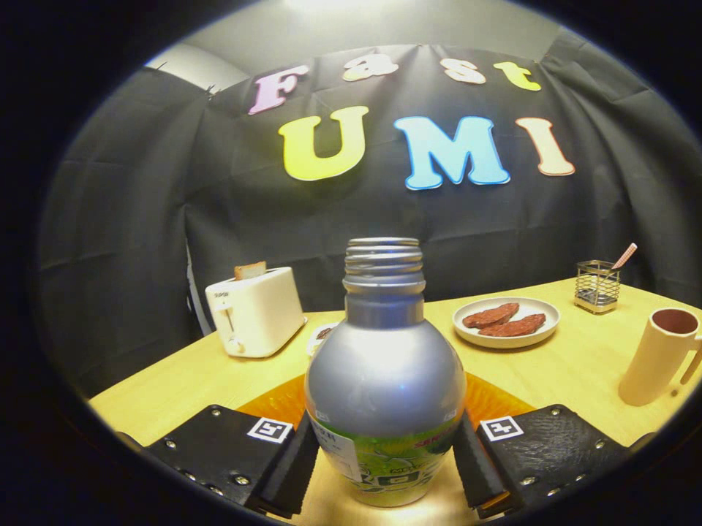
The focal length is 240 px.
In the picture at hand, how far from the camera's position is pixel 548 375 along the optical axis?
17.6 centimetres

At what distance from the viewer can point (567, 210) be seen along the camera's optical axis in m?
0.567

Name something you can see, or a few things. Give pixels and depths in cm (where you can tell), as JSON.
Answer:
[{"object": "cup", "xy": [662, 354]}, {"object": "orange coaster", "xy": [278, 402], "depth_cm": 9.2}, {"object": "bench", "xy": [570, 365], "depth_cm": 17.2}]

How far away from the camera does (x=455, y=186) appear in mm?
636

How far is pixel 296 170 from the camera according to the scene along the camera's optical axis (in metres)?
0.702

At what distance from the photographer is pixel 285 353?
41.1cm

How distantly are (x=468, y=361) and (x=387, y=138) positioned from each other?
0.717 metres

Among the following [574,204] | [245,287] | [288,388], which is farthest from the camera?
[574,204]

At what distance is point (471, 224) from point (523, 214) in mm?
199

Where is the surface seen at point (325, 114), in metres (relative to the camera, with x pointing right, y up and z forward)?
(-0.114, 0.591, 0.680)

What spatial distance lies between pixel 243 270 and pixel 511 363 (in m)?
0.494

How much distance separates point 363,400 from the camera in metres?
0.065

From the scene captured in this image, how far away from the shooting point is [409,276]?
0.079 metres

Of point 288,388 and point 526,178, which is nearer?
point 288,388

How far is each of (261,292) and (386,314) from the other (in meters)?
0.374

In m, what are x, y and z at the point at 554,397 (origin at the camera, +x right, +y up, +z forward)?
(0.200, -0.159, 0.137)

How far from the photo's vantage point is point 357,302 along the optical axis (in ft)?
0.268

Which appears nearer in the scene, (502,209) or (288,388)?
(288,388)
